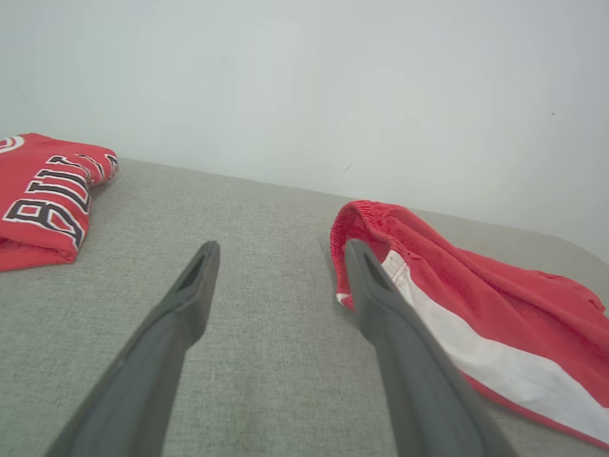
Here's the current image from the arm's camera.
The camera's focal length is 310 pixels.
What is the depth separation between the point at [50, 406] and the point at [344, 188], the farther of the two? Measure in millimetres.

520 millimeters

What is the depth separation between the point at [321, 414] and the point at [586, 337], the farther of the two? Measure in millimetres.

65 millimeters

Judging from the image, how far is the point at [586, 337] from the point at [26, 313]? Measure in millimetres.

412 millimeters

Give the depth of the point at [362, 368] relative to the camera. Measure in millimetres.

217 millimeters

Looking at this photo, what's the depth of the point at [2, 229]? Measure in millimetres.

203 millimeters

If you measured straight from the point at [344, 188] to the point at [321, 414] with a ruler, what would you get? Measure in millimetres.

524 millimeters

